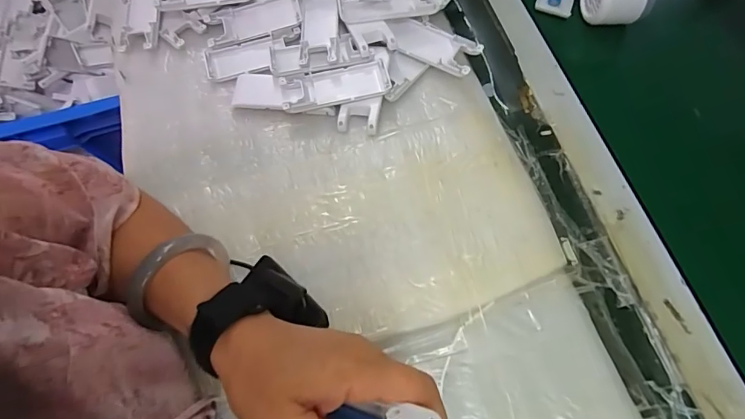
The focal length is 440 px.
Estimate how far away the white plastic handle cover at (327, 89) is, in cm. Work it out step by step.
Opposite edges: (281, 98), (388, 76)
Physical span ≈ 10.8 cm
Apparent span = √((388 − 281)² + (98 − 76)²) = 109 px
Depth = focal length × physical span ÷ apparent span = 440 × 10.8 ÷ 109 = 43.6 cm
